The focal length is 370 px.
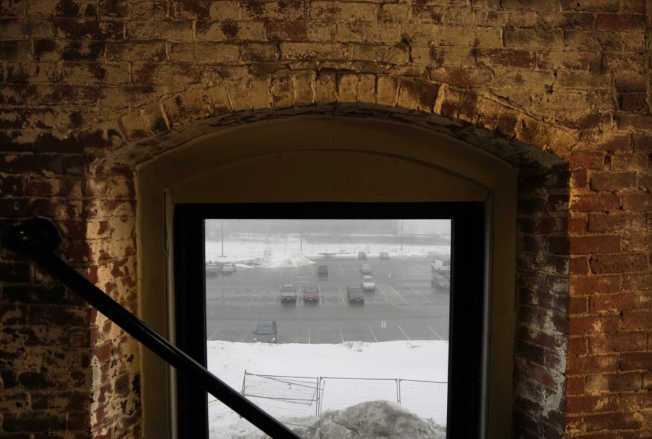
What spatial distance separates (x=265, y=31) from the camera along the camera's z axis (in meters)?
1.29

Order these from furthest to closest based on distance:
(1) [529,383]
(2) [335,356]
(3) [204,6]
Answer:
(2) [335,356], (1) [529,383], (3) [204,6]

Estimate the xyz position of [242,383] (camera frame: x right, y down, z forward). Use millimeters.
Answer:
(-417, 816, 1842)

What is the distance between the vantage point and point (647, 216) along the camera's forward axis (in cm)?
143

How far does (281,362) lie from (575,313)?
130 centimetres

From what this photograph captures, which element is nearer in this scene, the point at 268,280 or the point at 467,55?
the point at 467,55

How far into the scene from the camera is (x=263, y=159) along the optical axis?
5.38ft

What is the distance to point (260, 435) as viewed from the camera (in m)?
1.85

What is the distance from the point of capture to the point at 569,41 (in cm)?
137

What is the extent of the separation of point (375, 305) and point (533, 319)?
2.29 feet

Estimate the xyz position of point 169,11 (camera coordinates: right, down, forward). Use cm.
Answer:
(-55, -73, 129)

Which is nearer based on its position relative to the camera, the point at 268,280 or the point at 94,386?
the point at 94,386

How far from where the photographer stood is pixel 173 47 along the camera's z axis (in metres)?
1.29

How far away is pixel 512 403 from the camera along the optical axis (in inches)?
65.5

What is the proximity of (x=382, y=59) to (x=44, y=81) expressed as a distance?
119cm

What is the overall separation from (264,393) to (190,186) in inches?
42.6

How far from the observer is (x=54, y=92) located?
4.25 ft

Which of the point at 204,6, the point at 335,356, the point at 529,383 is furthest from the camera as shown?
the point at 335,356

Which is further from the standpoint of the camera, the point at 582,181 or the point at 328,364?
the point at 328,364

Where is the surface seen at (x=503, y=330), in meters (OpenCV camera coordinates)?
(0.80, 0.50, 1.66)

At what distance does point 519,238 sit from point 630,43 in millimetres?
838

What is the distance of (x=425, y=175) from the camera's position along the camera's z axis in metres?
1.67

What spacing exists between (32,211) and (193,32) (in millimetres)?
858
